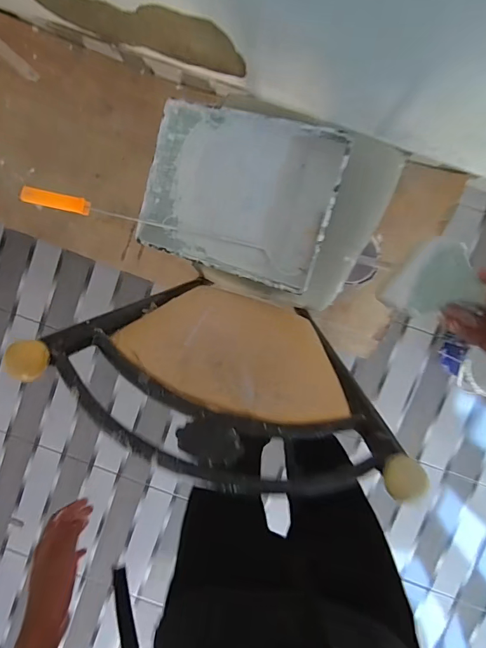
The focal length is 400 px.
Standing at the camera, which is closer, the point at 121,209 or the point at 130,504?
the point at 121,209

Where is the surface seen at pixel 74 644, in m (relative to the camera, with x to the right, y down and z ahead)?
(-0.629, 1.196, 1.569)

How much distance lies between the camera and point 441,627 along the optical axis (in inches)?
60.09

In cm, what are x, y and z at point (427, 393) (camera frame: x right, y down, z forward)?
(61.3, 22.9, 134.6)

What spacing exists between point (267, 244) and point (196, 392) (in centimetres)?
40.1

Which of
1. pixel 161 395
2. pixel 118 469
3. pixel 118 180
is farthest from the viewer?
pixel 118 469

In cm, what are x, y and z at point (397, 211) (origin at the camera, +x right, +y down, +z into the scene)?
(48.2, -35.2, 123.4)

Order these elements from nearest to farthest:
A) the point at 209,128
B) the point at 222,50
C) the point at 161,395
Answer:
the point at 161,395, the point at 209,128, the point at 222,50

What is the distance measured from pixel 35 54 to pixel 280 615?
1.564 metres

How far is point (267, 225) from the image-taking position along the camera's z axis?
0.750m

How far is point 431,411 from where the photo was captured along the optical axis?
4.451ft

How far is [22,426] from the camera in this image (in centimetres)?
145.2

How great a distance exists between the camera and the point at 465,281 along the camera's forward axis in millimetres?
405

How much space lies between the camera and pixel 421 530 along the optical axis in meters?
1.440

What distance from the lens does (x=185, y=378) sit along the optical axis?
1.489 feet

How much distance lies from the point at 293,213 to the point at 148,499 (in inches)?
45.64

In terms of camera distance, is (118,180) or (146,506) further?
(146,506)

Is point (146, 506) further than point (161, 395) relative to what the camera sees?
Yes

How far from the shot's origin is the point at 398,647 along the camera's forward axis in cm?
53.6

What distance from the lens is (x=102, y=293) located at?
1.342 metres

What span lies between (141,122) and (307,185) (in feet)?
2.569

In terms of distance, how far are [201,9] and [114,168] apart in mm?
565

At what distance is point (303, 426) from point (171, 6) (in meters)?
0.995
